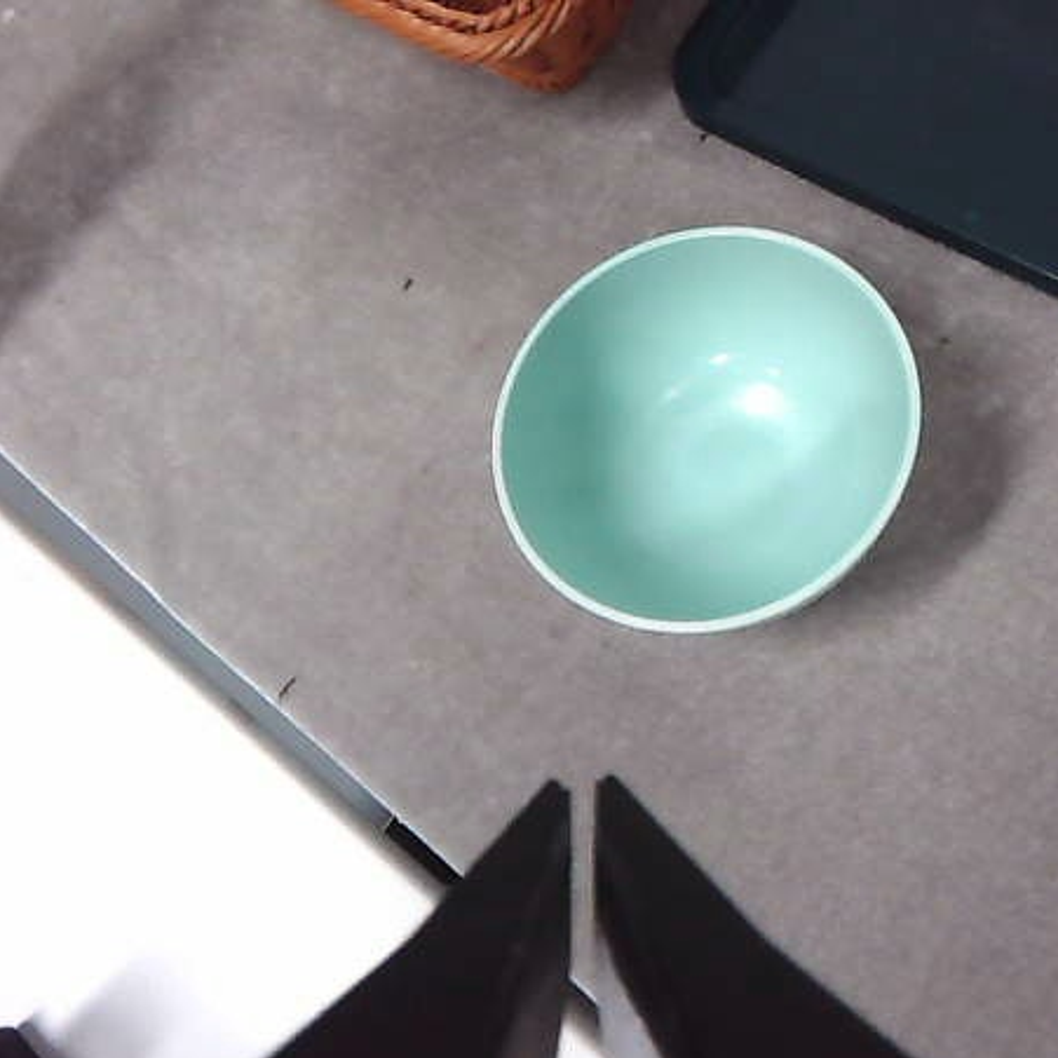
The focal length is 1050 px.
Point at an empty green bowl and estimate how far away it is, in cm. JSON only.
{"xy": [707, 430], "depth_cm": 34.0}
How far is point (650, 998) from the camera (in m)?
0.081
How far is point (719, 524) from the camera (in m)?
0.332
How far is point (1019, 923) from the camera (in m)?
0.283
